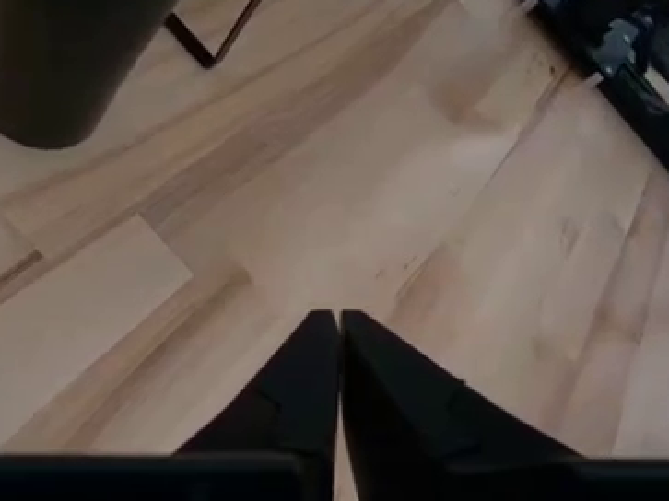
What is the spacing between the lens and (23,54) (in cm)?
21.6

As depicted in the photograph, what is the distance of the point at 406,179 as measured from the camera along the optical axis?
1.347 feet

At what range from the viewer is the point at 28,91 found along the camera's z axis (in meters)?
0.234

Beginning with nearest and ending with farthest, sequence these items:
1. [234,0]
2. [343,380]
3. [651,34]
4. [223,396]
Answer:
1. [343,380]
2. [223,396]
3. [234,0]
4. [651,34]

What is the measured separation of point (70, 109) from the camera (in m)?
0.247

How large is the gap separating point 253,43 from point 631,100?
463 mm

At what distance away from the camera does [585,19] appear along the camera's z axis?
0.631m

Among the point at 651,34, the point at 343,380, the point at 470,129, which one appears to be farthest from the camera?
the point at 651,34

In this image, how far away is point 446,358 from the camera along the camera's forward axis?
362 mm

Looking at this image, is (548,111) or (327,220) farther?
(548,111)

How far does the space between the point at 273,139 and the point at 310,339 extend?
0.278 m

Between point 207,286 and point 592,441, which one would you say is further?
point 592,441

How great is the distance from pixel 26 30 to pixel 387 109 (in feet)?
0.887

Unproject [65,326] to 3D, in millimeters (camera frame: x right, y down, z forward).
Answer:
(-112, 32, 240)

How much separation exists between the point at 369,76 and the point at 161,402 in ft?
0.930

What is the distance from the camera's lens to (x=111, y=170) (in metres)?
0.282

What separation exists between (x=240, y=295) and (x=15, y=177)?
0.117m

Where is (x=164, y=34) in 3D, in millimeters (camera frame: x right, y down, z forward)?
(-99, -126, 337)

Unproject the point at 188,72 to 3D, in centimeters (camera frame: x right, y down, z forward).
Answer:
(-8.4, -10.2, 33.6)

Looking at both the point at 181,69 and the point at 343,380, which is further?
the point at 181,69

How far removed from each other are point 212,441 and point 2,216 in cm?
22.6

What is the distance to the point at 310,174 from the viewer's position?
1.179ft

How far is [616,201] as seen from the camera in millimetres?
574
